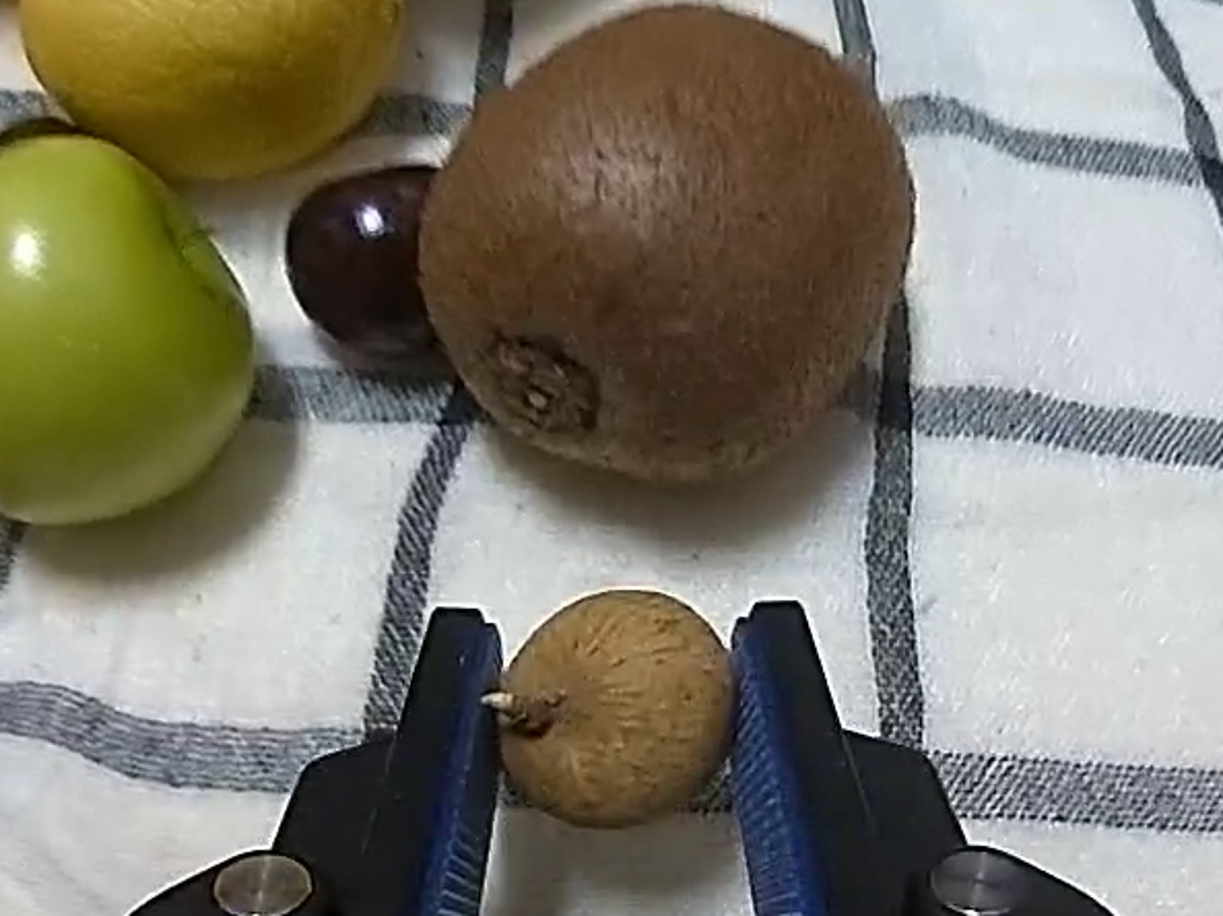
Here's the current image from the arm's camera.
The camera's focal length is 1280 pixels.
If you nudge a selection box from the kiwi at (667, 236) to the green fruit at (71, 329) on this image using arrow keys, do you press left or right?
left
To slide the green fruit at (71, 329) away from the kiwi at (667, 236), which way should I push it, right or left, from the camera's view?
left
